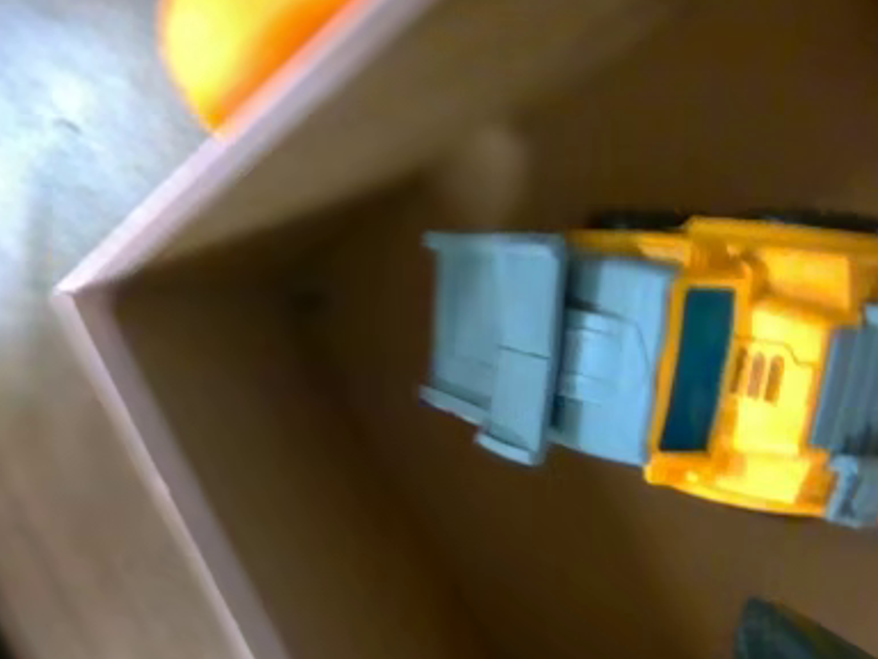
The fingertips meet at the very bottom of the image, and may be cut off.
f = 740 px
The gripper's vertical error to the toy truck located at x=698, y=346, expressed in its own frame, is 1.9 cm up.
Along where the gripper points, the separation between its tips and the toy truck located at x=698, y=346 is 5.8 cm.
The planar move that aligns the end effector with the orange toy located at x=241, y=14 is 2.7 cm left and 7.7 cm up.
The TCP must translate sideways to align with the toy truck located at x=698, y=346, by 6.7 cm right.
